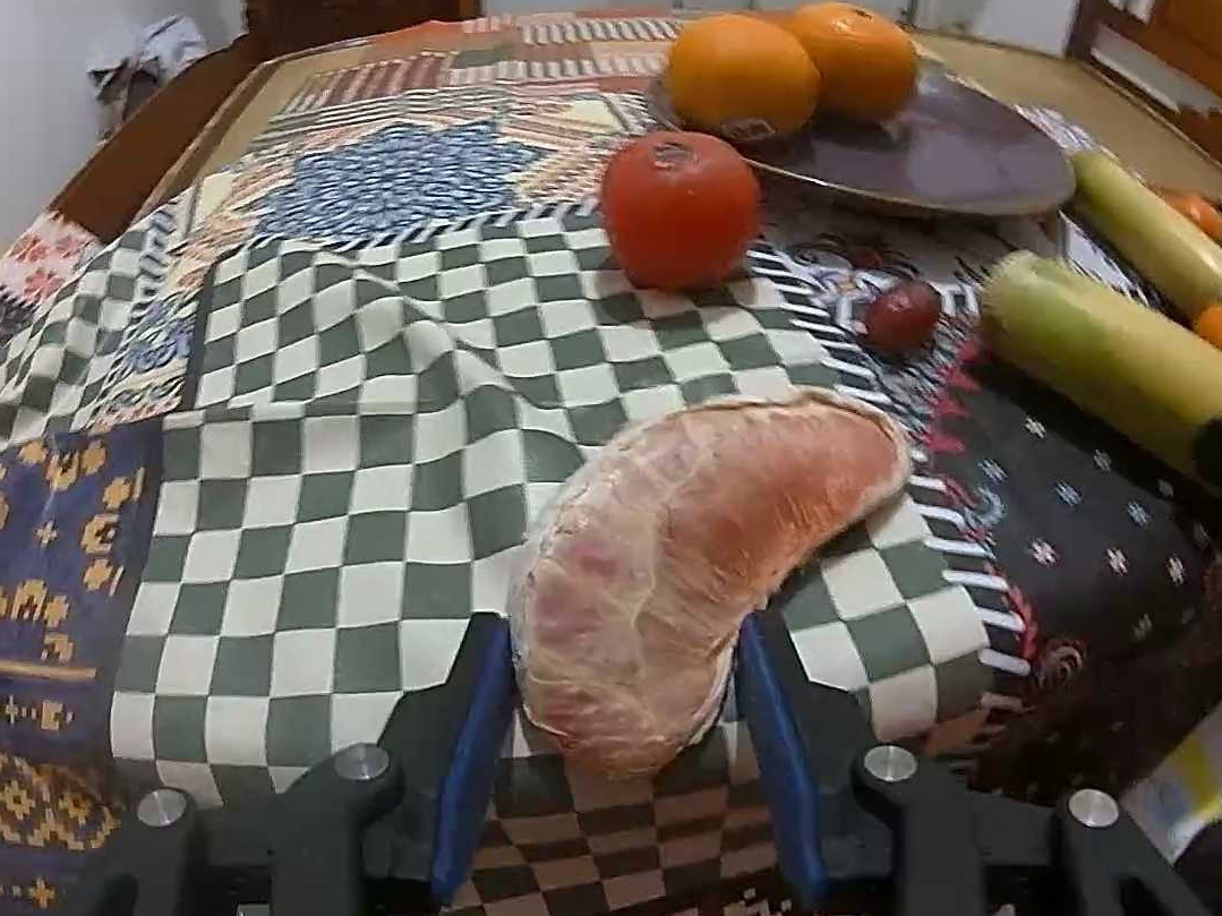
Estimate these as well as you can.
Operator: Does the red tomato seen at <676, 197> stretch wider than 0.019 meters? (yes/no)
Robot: Yes.
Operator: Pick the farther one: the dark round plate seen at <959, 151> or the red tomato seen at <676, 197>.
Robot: dark round plate
